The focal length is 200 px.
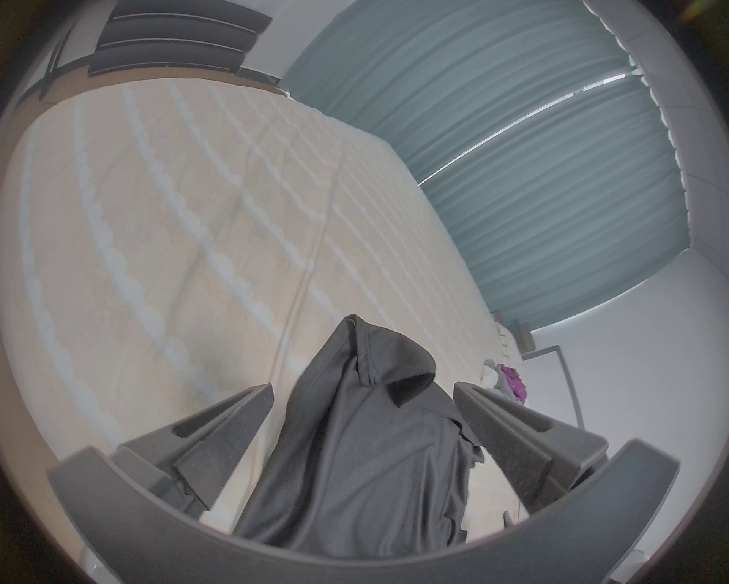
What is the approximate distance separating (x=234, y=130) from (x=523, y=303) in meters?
2.119

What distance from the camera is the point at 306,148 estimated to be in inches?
12.64

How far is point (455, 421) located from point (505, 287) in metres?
1.553

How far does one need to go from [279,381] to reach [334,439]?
7.1 cm

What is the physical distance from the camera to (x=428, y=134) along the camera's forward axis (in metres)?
1.115

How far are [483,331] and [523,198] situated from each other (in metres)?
1.037

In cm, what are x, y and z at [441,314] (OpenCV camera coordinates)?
(20.1, 5.9, 49.0)

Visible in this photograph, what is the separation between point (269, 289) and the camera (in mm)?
180

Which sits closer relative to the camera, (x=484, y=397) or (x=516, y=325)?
(x=484, y=397)

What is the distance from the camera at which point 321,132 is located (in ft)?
1.337

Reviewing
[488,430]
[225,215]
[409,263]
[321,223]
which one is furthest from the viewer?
[409,263]

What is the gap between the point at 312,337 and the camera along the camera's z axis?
0.197 meters

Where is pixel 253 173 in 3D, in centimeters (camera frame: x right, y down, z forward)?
(-14.2, -15.2, 20.9)

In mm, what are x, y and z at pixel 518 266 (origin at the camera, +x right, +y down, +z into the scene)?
(1249, -207, 1326)

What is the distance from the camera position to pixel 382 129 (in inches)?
47.35

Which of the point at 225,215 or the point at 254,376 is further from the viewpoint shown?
the point at 225,215

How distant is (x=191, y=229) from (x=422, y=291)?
17.14 inches

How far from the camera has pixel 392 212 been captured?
50.9cm

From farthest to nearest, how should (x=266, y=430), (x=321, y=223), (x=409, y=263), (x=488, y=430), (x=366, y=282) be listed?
(x=409, y=263), (x=366, y=282), (x=321, y=223), (x=266, y=430), (x=488, y=430)

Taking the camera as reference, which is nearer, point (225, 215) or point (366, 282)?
point (225, 215)

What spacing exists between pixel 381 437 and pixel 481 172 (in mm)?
1575

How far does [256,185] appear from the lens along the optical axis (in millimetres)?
208

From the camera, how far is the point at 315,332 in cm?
20.2
